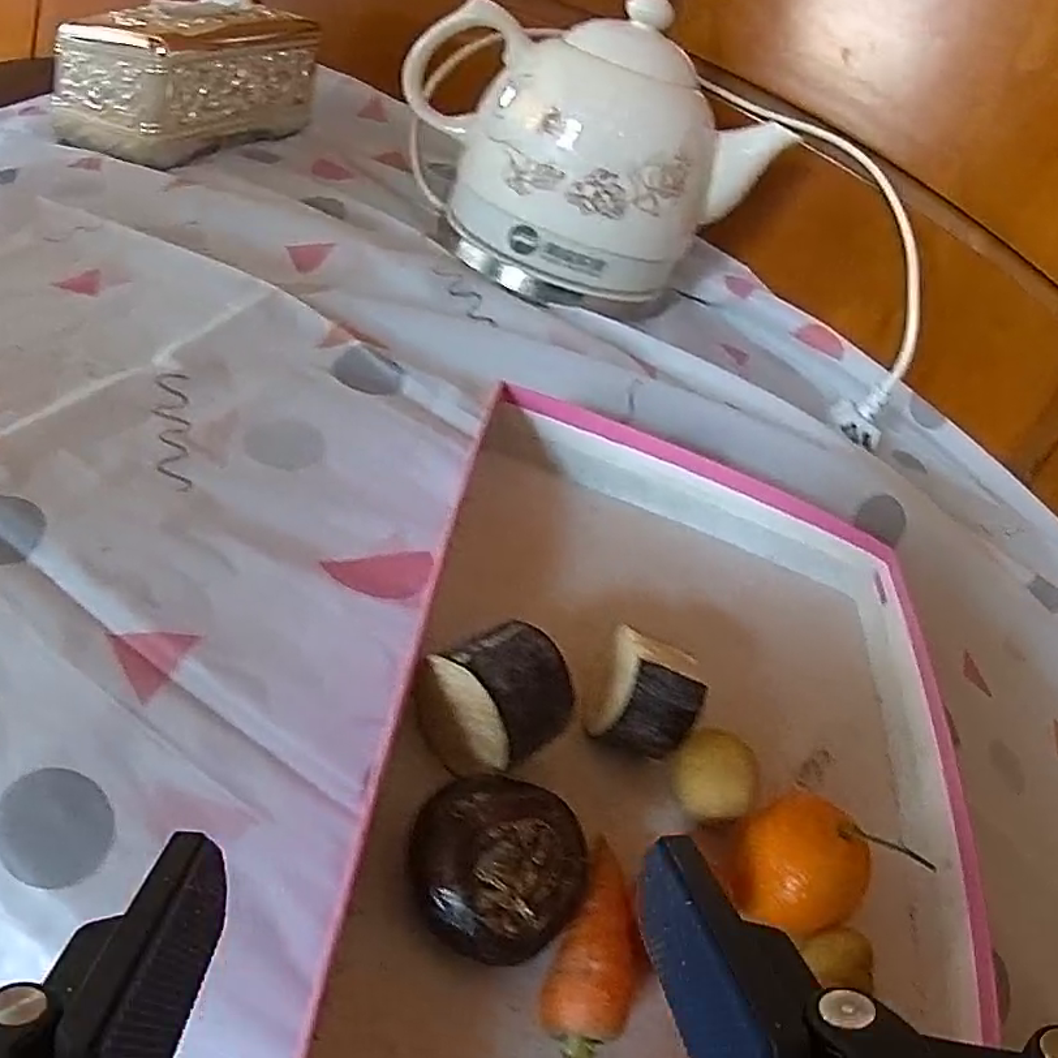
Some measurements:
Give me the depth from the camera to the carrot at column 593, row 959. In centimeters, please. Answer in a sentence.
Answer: Measured from the camera, the carrot at column 593, row 959 is 16.7 cm away.
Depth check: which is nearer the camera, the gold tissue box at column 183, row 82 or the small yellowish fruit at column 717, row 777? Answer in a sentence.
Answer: Between the small yellowish fruit at column 717, row 777 and the gold tissue box at column 183, row 82, the nearer to the camera turns out to be the small yellowish fruit.
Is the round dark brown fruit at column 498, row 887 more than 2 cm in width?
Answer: yes
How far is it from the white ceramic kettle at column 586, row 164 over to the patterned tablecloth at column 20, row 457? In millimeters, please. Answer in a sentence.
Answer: The distance separating the white ceramic kettle at column 586, row 164 and the patterned tablecloth at column 20, row 457 is roughly 317 mm.
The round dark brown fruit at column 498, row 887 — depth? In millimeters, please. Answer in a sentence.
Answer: The round dark brown fruit at column 498, row 887 is at a depth of 168 mm.
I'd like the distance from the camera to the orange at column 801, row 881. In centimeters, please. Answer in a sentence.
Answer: Relative to the camera, the orange at column 801, row 881 sits at a depth of 18.5 cm.
